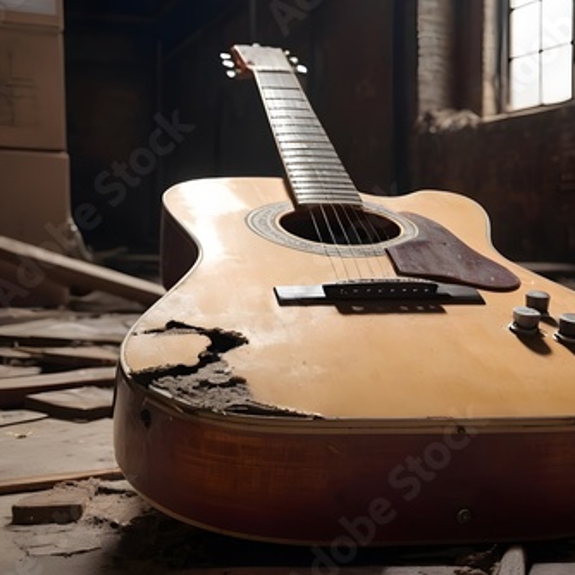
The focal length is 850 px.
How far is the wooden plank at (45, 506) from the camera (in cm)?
144.9
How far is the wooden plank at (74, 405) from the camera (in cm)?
237.7
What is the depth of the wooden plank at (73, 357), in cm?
292.7
